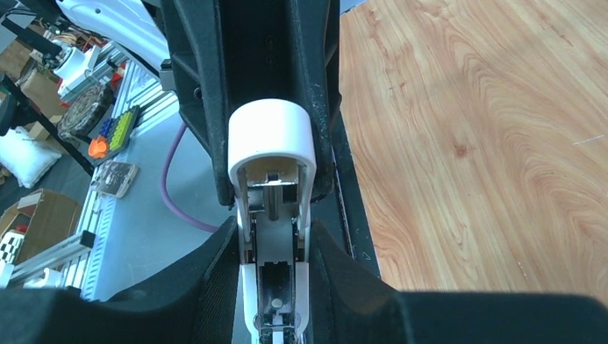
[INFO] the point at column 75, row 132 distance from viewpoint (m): 1.59
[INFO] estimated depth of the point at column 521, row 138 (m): 0.37
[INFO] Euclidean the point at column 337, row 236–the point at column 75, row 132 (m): 1.57
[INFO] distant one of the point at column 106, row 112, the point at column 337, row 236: point at column 106, row 112
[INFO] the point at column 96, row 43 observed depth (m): 1.26
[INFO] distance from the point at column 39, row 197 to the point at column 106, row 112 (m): 0.75
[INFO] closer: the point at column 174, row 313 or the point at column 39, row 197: point at column 174, row 313
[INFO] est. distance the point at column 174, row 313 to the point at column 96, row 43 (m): 1.46
